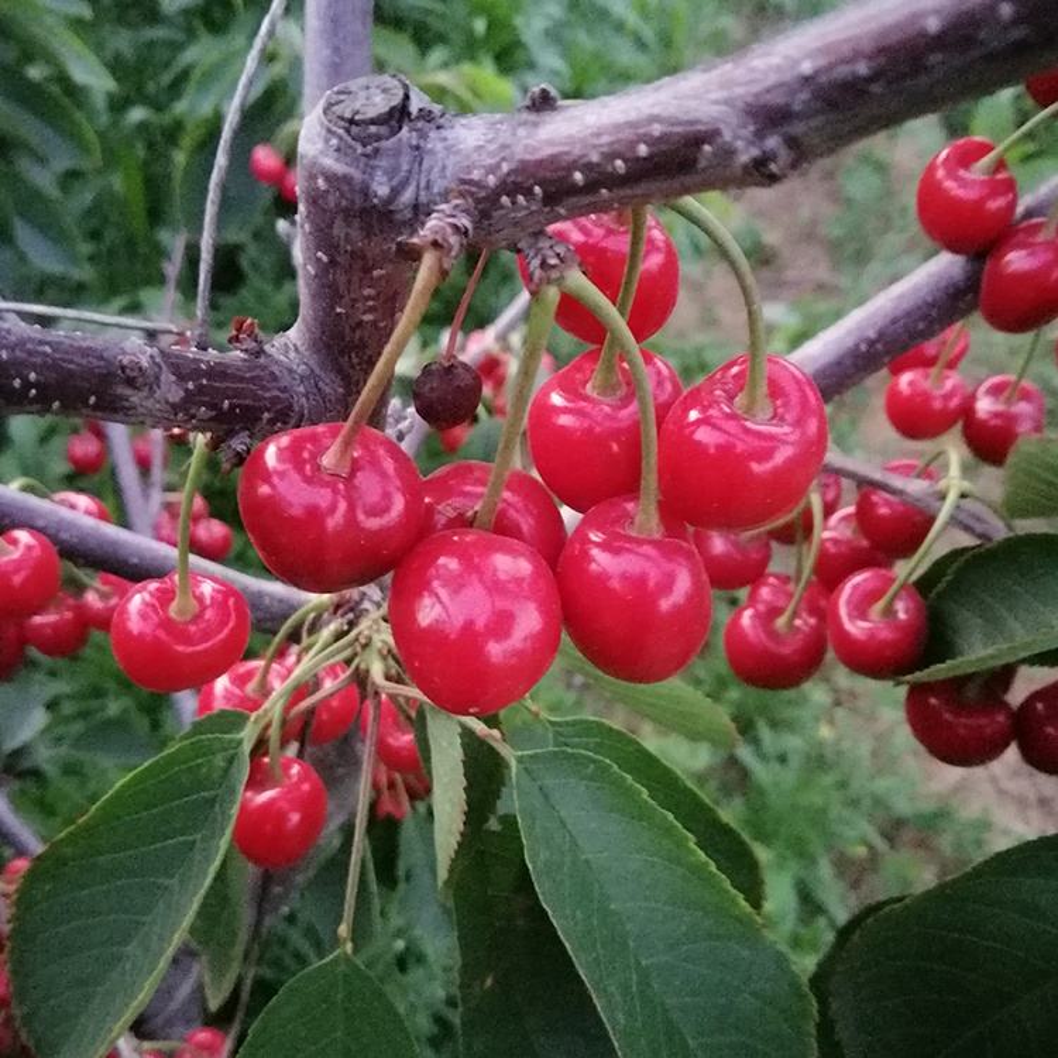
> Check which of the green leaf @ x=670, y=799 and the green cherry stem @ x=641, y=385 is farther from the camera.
green leaf
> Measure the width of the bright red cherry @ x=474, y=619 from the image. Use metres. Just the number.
0.021
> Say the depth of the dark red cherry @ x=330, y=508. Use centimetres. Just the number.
18.2
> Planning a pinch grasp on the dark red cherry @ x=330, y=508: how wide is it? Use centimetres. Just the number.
2.2
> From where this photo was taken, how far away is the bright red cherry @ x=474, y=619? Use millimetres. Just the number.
185
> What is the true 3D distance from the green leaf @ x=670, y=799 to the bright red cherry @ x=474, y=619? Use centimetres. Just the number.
8.1
